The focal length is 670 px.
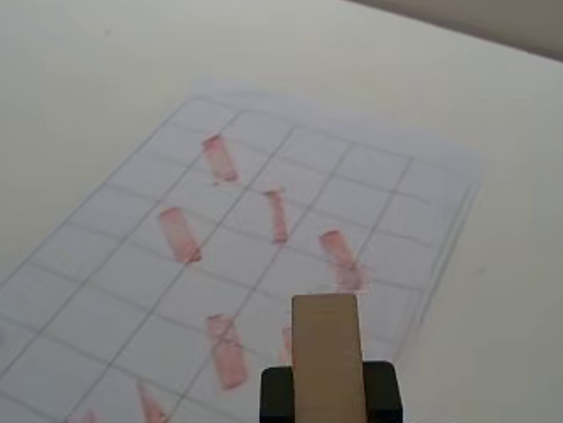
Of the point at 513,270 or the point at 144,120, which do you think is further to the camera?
the point at 144,120

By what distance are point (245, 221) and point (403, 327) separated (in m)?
0.10

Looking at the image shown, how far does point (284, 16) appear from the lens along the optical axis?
0.51 meters

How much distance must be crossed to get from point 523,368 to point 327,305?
159mm

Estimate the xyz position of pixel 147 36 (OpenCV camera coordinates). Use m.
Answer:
(-0.098, -0.129, 0.493)

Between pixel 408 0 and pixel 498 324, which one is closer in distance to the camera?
pixel 498 324

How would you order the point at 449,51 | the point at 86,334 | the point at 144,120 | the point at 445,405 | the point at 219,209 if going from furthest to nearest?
the point at 449,51, the point at 144,120, the point at 219,209, the point at 86,334, the point at 445,405

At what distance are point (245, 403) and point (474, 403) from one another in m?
0.10

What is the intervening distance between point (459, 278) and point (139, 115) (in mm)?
226

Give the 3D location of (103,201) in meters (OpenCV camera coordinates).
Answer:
(-0.100, -0.006, 0.378)

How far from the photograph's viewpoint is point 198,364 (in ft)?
1.00

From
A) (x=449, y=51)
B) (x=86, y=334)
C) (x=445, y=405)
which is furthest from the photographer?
(x=449, y=51)

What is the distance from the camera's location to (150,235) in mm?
360

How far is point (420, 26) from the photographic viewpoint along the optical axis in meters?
0.50

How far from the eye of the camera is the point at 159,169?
1.296ft

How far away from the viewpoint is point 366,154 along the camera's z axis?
15.64 inches

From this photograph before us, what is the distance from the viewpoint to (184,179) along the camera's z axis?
389 mm

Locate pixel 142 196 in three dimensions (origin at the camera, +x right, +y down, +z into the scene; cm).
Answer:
(-7.8, -0.9, 38.0)

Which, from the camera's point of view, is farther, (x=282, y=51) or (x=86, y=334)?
(x=282, y=51)

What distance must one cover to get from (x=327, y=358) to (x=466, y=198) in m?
0.22

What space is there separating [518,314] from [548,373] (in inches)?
1.28

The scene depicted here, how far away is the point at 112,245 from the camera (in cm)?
35.6

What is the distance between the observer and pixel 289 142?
0.41 m
